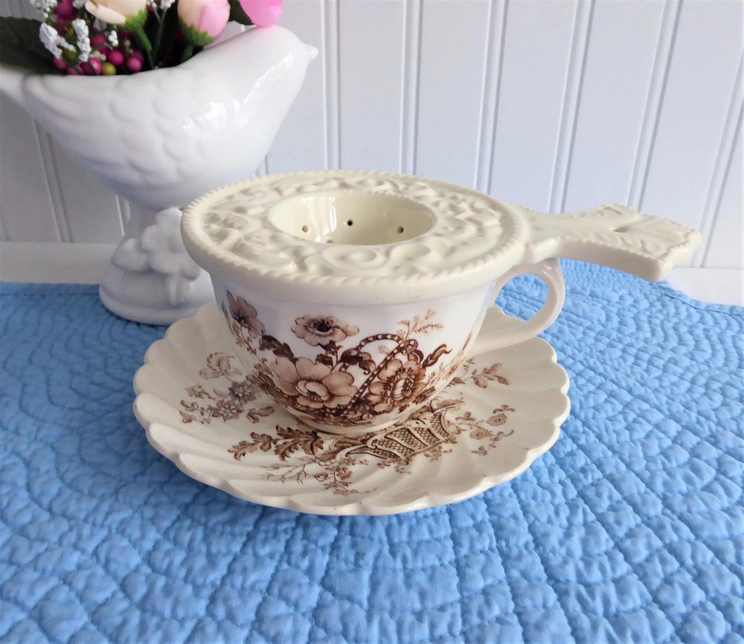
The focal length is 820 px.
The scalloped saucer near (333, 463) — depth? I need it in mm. 251 millimeters
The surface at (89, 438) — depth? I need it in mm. 271 millimeters
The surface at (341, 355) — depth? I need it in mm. 234 millimeters
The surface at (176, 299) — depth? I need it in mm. 349 millimeters
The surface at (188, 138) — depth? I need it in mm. 308 millimeters
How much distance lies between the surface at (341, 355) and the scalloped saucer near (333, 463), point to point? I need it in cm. 3.8 centimeters
